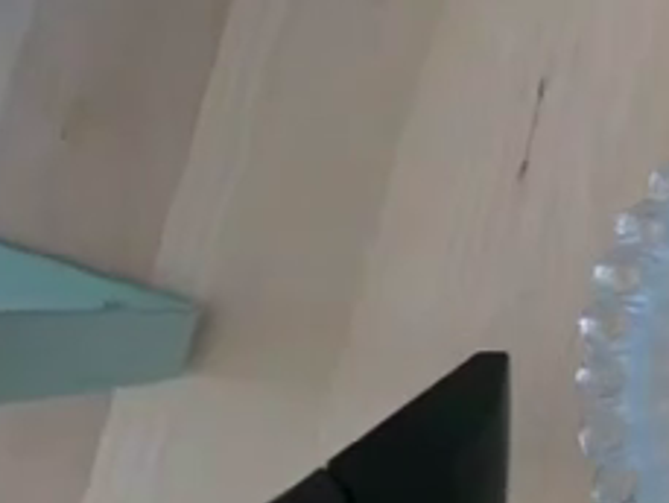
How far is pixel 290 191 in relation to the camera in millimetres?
205

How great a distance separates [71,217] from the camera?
22.3 centimetres

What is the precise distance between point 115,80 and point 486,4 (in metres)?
0.08

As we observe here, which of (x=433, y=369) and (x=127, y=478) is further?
(x=127, y=478)

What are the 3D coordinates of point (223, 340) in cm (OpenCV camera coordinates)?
(-2.1, 1.8, 20.6)

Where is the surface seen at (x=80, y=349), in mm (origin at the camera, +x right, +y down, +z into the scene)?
(-38, 15, 160)

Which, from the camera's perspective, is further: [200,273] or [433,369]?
[200,273]

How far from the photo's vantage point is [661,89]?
17.9cm

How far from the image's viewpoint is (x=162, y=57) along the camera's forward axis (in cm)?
22.0

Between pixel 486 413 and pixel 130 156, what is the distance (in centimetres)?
14.9

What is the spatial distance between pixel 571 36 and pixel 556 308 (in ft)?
0.18

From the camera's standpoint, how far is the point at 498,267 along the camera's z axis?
187mm

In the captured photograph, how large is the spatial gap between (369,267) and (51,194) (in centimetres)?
7.5

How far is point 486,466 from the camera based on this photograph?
8.4 cm

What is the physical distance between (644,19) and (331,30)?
2.62 inches

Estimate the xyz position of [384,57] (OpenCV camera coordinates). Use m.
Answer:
(0.011, -0.041, 0.201)

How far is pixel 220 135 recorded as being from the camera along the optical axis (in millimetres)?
213

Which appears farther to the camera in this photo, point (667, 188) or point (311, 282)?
point (311, 282)

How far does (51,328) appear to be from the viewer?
15.0 centimetres

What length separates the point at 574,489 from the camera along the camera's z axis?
0.579 ft

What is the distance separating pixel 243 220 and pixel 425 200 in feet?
0.13
